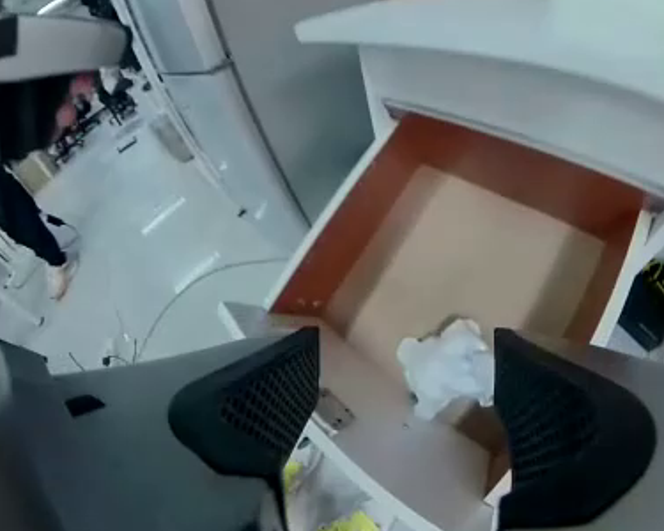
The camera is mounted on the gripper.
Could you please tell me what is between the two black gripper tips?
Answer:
A crumpled white item
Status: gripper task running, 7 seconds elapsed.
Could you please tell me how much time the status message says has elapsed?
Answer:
7 seconds
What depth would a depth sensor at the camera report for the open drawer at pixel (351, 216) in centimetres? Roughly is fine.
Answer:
31 centimetres.
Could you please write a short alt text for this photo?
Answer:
A robot gripper holds a crumpled white item over an open drawer in a bright room.
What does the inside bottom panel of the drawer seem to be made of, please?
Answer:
Wood or wood-like board
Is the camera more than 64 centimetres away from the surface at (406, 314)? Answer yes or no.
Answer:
No.
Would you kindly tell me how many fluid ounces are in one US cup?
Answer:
There are 8 US fluid ounces in one US cup.
